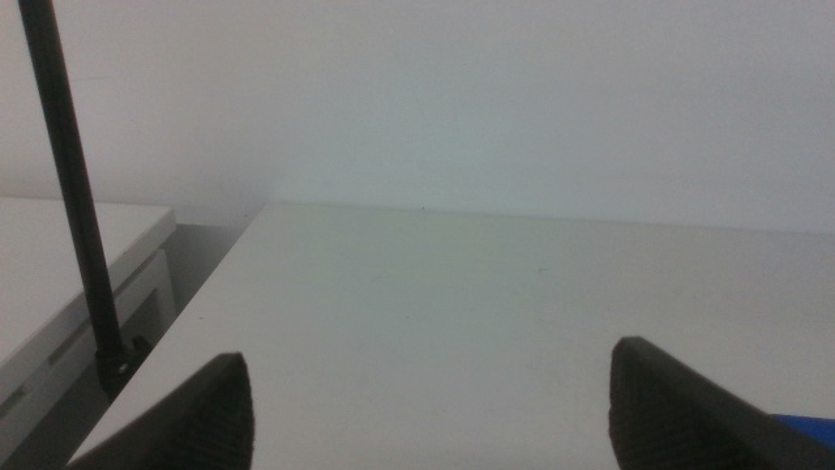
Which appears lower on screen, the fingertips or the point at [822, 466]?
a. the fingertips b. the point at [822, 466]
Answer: b
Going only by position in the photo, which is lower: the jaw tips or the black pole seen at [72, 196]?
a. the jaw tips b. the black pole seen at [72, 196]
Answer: a
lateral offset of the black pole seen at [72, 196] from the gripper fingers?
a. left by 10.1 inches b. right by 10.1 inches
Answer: a
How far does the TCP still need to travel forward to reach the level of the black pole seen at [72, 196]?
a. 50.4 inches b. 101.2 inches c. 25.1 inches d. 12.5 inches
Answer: d
